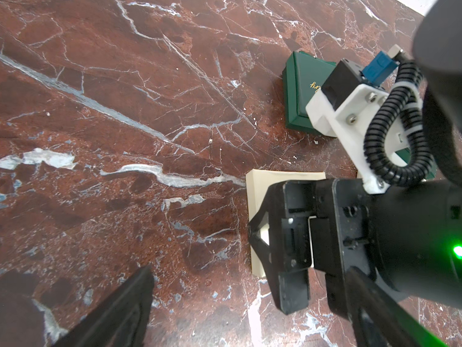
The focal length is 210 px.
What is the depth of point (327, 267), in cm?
10.8
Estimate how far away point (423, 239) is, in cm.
9.3
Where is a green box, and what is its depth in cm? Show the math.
Pixel: (306, 72)
Endpoints: (296, 129), (311, 56)
Apparent size = √((311 - 296)² + (129 - 56)²) = 75 px
Physical size ≈ 9.2 cm
Distance = focal length × physical size / apparent size = 210 × 9.2 / 75 = 25.8 cm
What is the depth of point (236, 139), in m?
0.226
